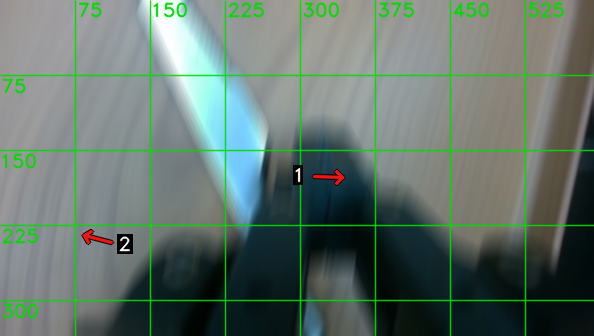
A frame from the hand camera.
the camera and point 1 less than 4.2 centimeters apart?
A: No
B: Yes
A: No
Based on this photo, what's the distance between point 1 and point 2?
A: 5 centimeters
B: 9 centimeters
B: 9 centimeters
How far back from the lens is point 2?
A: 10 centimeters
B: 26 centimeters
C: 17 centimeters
A: 10 centimeters
